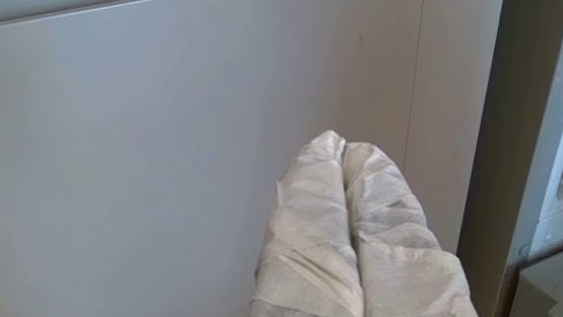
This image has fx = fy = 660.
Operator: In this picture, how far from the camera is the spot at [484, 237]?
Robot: 59.1 cm
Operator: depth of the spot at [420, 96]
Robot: 45.8 cm
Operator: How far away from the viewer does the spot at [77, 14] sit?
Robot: 31.9 cm
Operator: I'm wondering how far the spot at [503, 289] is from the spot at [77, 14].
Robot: 44.9 cm
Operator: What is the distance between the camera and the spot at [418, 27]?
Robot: 42.6 cm
